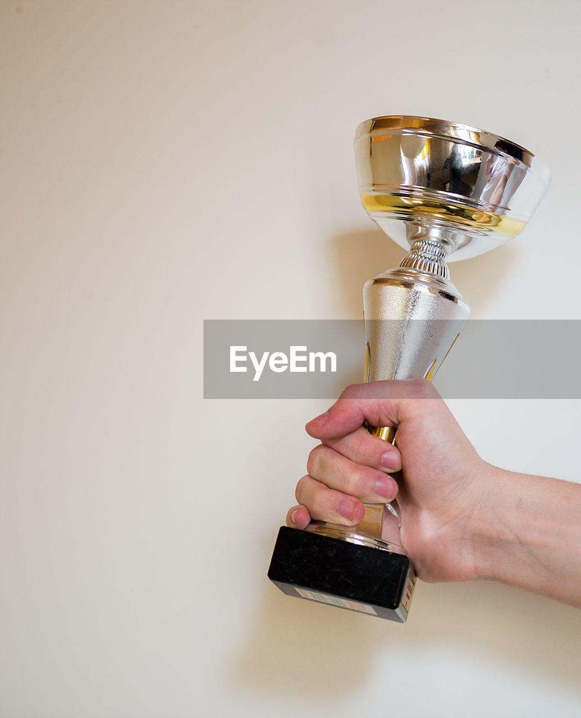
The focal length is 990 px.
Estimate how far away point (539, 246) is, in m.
0.659
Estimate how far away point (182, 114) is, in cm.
76.6
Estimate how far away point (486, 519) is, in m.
0.570
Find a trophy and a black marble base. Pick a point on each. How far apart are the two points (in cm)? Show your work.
Trophy: at (412, 320), depth ≈ 56.7 cm
Black marble base: at (342, 574), depth ≈ 53.0 cm
Difference in the image plane ≈ 14.4 cm
Depth difference = 56.7 - 53.0 = 3.7 cm
Total distance = √(difference in the image plane² + depth difference²) = √(14.4² + 3.7²) = 14.9 cm
